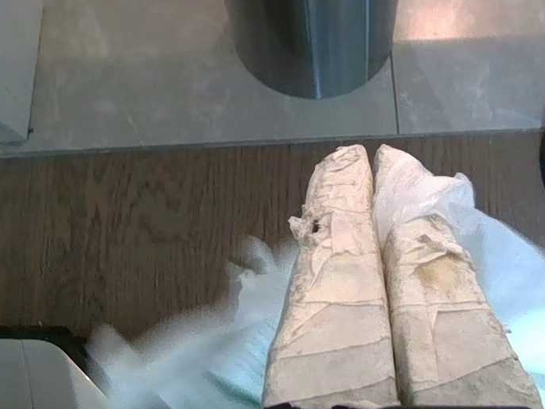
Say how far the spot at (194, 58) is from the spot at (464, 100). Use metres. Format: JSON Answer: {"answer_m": 0.394}
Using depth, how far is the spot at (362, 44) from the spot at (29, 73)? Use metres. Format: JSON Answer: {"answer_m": 0.480}
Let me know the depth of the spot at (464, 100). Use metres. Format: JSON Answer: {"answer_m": 0.702}
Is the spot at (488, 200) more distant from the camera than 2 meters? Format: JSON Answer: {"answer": false}
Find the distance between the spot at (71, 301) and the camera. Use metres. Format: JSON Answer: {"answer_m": 0.695}
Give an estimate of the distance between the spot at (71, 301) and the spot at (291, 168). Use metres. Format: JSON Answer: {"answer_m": 0.333}
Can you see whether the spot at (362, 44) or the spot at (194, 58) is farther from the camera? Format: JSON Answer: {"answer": "spot at (194, 58)"}
